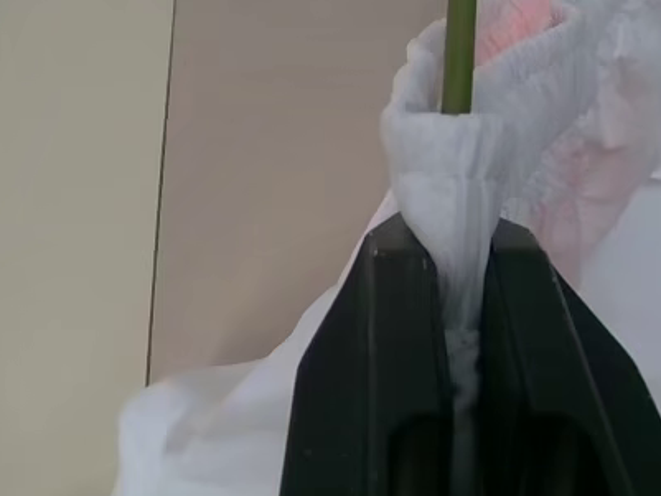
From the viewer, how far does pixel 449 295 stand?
7.3 cm

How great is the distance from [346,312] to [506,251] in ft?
0.064

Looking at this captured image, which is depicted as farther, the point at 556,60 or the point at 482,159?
the point at 556,60

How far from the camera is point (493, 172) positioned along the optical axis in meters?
0.072

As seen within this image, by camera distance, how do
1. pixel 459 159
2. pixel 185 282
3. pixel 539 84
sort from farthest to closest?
pixel 185 282
pixel 539 84
pixel 459 159

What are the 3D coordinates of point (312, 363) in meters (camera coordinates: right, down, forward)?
(-0.002, 0.011, 0.066)

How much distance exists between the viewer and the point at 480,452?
7.1cm

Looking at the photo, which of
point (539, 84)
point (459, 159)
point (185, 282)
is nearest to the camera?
point (459, 159)

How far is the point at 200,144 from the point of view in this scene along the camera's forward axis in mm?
315

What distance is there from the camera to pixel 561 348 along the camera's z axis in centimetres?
6.4

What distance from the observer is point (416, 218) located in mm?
74

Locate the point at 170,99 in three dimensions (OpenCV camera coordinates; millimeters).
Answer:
(-82, -77, 334)

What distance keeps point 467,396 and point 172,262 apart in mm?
240

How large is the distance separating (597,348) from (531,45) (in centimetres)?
5.0

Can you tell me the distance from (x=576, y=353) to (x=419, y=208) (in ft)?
0.075

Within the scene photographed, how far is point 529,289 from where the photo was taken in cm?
6.8

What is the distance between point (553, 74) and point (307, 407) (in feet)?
0.210

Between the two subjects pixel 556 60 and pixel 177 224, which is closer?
pixel 556 60

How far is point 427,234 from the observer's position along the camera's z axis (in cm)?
7.3

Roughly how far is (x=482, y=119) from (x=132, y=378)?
24.7 centimetres

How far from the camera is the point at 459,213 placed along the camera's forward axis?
0.235 feet

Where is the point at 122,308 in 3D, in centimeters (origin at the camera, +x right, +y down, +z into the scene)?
(-9.2, 2.7, 29.9)

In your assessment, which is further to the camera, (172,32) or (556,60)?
(172,32)
